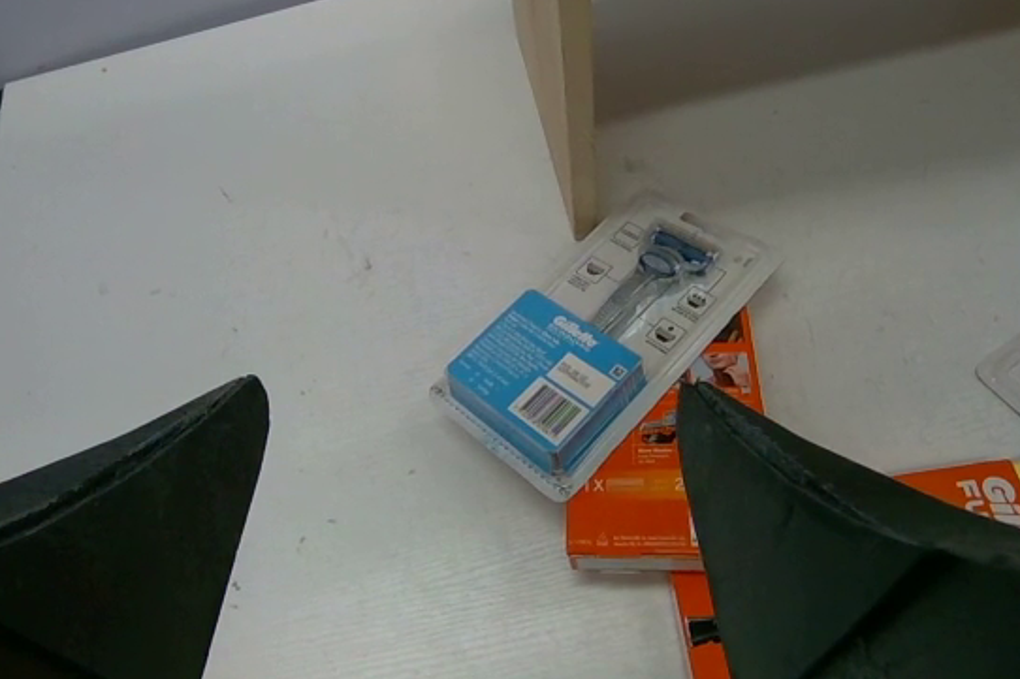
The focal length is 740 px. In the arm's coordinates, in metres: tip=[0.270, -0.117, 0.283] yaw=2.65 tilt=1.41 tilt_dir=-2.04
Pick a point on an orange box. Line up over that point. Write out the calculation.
Orange box: at (629, 516)
Where the gripper would land: (554, 601)
Error right in the picture ≈ 0.039 m
Error up in the picture ≈ 0.030 m
Picture right, in the arm's axes = (cos(yaw), sin(yaw)) = (cos(2.65), sin(2.65)) = (-0.882, 0.472)
Picture up, in the arm's axes = (-sin(yaw), cos(yaw)) = (-0.472, -0.882)
Move = error right * picture right + error up * picture up = 0.039 * (-0.882, 0.472) + 0.030 * (-0.472, -0.882) = (-0.049, -0.008) m
Target = tip + move = (0.270, -0.117) + (-0.049, -0.008) = (0.221, -0.125) m
Distance to move = sqrt((-0.049)^2 + (-0.008)^2) = 0.050 m
Lined up to begin with (within 0.02 m)? 0.050 >= 0.02, so no
